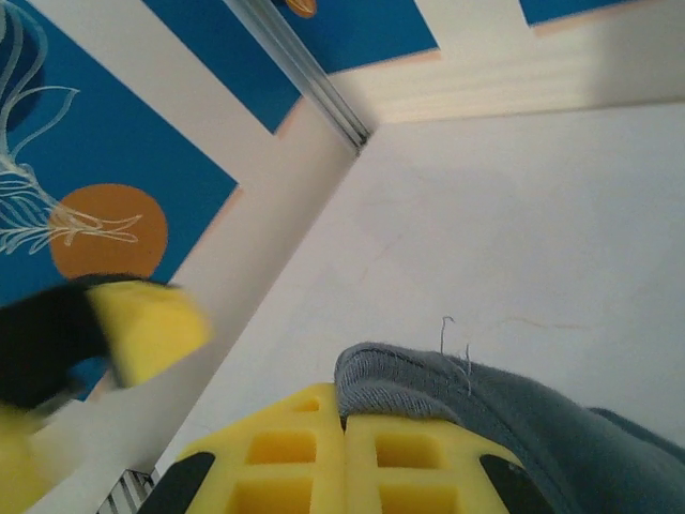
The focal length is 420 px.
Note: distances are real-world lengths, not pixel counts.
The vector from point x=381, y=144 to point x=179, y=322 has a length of 24.2 inches.
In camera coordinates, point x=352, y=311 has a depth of 22.5 inches.
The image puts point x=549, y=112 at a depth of 21.7 inches.
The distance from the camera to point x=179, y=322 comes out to 8.2 inches.
